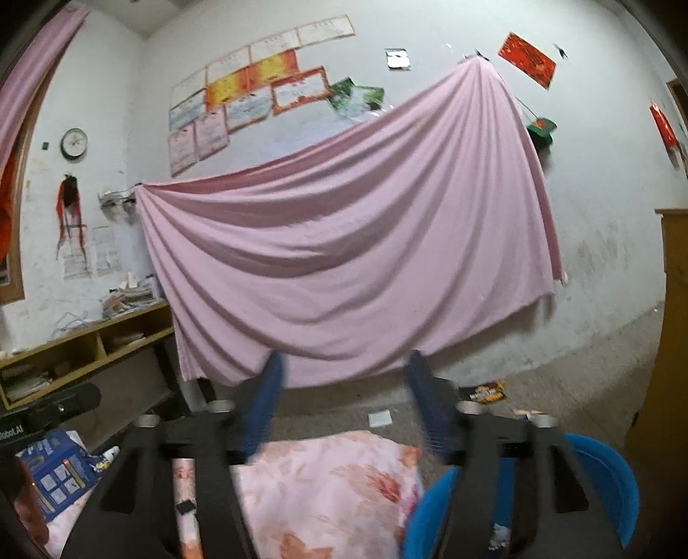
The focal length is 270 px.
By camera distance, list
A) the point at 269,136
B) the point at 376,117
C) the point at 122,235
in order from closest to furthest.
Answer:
the point at 376,117
the point at 269,136
the point at 122,235

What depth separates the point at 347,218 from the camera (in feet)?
3.133

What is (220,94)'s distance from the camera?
3.242 feet

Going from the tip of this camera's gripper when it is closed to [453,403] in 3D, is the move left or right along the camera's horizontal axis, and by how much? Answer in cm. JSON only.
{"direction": "right", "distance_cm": 3.5}

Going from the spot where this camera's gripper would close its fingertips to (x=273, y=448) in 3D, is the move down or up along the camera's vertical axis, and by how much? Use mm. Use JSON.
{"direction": "down", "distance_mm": 181}

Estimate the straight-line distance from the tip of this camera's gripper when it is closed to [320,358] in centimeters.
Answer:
90.8

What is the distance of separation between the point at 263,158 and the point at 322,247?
491 millimetres

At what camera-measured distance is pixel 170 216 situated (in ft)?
3.392

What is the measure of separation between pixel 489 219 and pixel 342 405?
1.011m

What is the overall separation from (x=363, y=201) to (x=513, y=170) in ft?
2.031

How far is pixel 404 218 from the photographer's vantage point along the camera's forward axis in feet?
3.043

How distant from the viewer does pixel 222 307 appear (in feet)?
3.343

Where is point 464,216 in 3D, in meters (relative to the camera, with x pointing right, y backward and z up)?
(0.455, -0.872, 0.260)

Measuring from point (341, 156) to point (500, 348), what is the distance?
40.94 inches

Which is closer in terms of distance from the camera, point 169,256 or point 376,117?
point 376,117

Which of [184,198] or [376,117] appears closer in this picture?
[376,117]

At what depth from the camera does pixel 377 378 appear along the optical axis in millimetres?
1089

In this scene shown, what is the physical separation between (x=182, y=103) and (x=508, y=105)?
5.424 ft

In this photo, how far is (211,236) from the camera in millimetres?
1028

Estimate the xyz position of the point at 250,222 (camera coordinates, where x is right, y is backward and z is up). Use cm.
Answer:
(-36.7, -101.4, 26.6)

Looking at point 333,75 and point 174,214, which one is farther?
point 174,214

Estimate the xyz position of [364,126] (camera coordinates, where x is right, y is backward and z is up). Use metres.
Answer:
(0.093, -0.889, 0.624)

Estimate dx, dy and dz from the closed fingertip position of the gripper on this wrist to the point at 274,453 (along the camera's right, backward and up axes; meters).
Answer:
(-0.089, -0.161, -0.182)

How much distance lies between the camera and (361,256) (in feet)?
3.194

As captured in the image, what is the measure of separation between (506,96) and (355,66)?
68.0 cm

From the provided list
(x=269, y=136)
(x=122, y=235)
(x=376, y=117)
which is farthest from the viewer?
(x=122, y=235)

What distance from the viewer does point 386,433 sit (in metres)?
0.914
